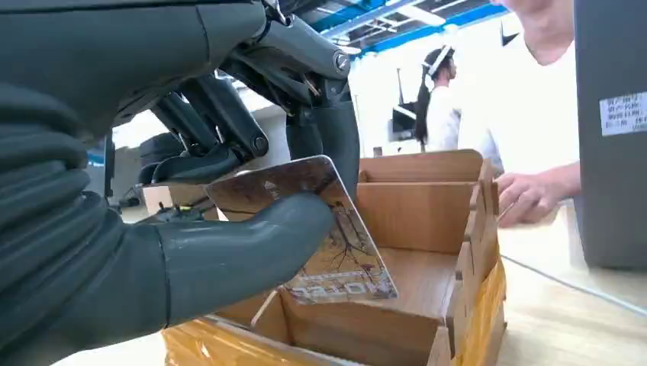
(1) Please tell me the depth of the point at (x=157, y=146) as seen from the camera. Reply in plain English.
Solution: In camera coordinates, the point at (x=157, y=146) has a depth of 27.7 inches.
